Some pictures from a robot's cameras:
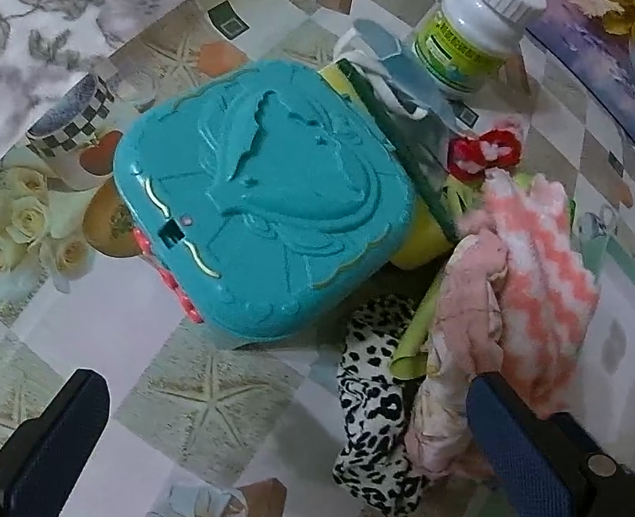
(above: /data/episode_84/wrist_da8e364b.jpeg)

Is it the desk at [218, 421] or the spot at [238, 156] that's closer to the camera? the spot at [238, 156]
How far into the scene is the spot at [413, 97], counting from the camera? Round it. 20 cm
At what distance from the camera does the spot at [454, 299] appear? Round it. 13 cm
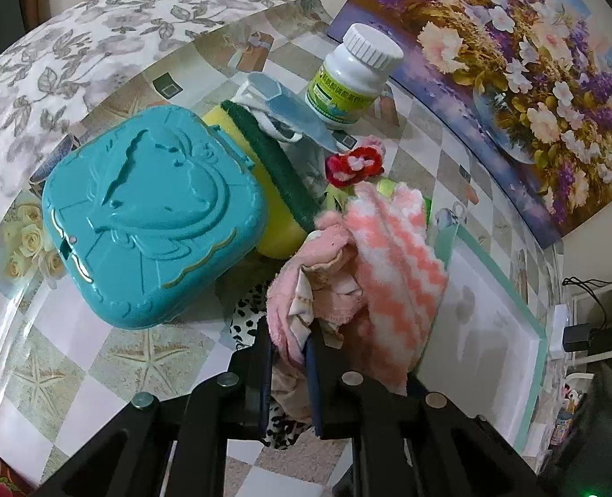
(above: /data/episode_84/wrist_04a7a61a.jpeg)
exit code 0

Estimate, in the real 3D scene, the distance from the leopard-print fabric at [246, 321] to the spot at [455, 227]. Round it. 21 cm
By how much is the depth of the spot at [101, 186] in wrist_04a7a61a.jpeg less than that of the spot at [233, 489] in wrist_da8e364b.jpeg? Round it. 9 cm
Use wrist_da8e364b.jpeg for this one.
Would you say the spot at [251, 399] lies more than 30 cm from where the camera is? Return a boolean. false
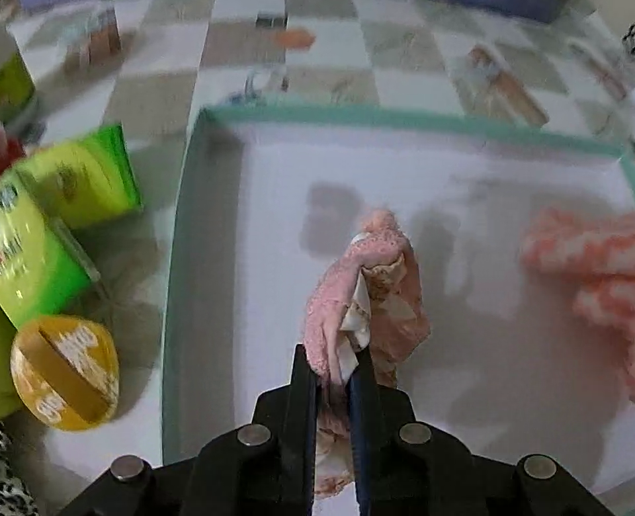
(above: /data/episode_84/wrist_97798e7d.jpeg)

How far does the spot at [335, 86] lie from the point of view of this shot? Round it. 25 cm
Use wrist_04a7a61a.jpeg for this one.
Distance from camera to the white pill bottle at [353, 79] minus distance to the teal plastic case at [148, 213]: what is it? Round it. 11 cm
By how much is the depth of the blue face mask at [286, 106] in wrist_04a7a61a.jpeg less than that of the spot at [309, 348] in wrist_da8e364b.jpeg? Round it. 3 cm
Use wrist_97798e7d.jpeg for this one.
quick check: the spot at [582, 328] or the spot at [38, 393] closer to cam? the spot at [38, 393]
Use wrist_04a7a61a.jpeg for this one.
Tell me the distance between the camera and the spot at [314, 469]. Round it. 15 cm
